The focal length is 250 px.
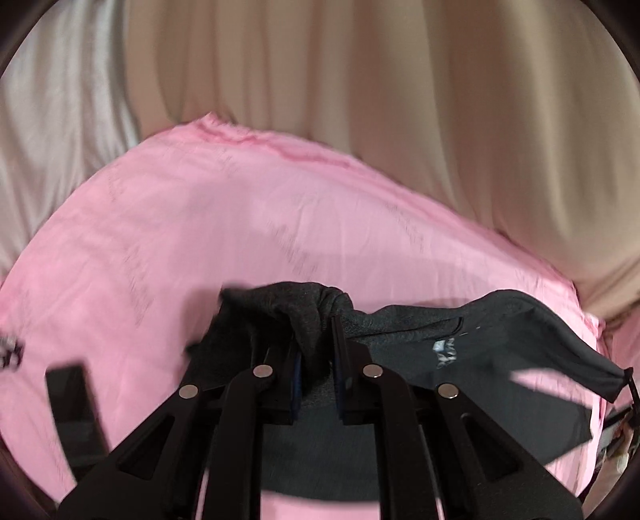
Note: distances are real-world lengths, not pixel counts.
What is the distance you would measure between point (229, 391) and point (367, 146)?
43.7cm

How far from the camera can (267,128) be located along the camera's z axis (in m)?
0.42

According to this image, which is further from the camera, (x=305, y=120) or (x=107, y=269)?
(x=305, y=120)

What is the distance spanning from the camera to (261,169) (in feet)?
1.35

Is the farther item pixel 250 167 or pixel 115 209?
pixel 250 167

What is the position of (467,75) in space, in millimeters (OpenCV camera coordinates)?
(210, -262, 221)

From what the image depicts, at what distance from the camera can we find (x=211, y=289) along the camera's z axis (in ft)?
0.86

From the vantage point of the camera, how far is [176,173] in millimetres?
355

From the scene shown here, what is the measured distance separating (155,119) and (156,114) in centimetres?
1.4

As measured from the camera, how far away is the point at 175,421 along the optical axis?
0.165 ft

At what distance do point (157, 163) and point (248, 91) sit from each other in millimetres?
212

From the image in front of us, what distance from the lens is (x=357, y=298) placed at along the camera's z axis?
1.019 feet

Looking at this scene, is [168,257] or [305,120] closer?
[168,257]

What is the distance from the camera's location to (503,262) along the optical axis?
440 millimetres

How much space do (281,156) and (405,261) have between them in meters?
0.30

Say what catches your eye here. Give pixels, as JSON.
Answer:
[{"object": "dark grey pants", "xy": [500, 340]}]

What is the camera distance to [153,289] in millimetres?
238

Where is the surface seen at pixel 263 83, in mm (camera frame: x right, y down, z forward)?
(-96, -309, 336)
